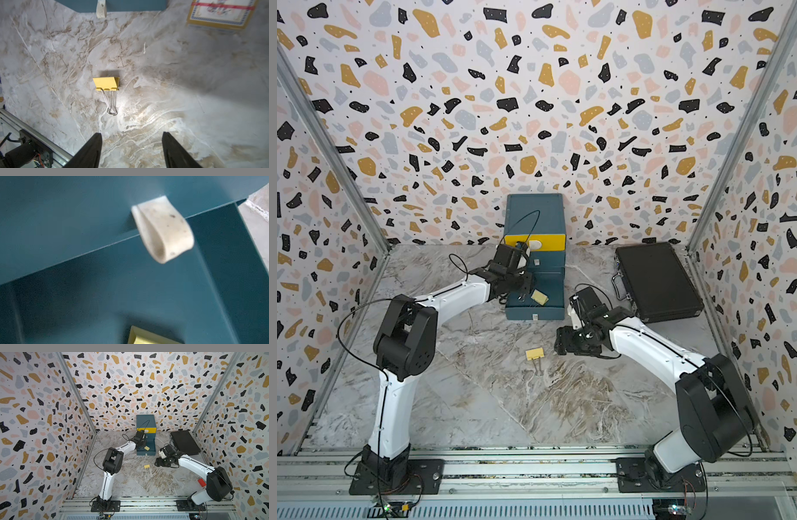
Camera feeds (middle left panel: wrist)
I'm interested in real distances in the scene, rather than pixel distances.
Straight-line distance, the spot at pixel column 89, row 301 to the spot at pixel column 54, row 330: 3cm.
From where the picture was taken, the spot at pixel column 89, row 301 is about 17cm away.
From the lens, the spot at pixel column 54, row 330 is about 16cm away.
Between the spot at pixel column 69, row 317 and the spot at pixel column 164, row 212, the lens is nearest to the spot at pixel column 164, row 212.
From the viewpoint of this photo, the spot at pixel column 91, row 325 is 16cm away.
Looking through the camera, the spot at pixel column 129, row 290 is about 18cm away.
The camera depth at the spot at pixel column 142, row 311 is 18cm.
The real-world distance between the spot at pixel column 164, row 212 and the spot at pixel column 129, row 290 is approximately 12cm.
